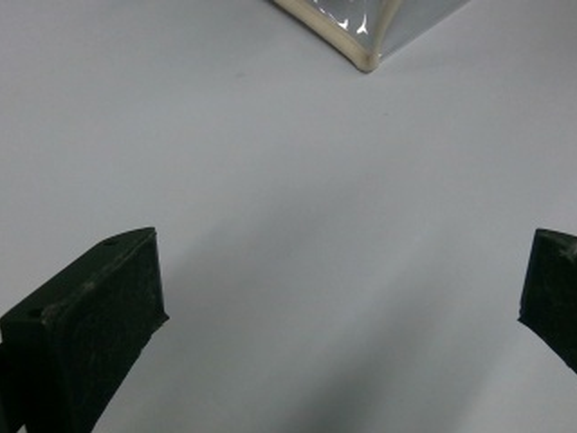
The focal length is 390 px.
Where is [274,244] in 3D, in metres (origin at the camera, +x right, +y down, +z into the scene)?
(-0.005, 0.012, 0.166)

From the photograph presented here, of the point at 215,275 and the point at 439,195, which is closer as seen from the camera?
the point at 215,275

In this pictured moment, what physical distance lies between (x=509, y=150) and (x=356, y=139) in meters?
0.079

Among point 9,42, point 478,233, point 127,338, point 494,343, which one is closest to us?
point 127,338

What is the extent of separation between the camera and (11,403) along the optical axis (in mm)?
62

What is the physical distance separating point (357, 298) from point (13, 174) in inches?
6.29

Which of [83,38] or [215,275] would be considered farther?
[83,38]

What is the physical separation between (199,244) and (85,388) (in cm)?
9.8

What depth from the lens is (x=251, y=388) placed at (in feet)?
0.457

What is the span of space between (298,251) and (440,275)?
0.061 meters

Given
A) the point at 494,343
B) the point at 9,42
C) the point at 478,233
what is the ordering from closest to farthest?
the point at 494,343, the point at 478,233, the point at 9,42

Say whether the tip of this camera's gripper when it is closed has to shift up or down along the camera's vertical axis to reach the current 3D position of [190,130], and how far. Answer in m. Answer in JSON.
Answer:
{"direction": "up", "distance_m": 0.048}

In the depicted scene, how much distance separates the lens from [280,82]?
0.209m

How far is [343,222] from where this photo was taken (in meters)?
0.171

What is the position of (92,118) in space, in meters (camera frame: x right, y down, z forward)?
(-0.095, -0.048, 0.193)

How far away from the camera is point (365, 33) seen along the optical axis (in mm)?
227

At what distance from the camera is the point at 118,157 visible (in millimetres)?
183

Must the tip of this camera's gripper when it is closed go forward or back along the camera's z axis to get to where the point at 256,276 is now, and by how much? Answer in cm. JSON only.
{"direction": "forward", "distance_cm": 4.7}

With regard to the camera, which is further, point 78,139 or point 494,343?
point 78,139

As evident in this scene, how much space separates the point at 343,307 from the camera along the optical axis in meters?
0.154

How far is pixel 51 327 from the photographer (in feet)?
0.198

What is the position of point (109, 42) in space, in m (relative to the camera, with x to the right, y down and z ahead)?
(-0.099, -0.096, 0.218)

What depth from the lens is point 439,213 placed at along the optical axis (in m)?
0.175

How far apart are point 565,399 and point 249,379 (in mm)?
117

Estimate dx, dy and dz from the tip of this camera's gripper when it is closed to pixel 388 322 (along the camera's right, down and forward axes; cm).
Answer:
(2.4, 3.5, 4.0)

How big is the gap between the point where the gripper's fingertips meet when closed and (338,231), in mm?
58

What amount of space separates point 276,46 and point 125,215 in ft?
0.416
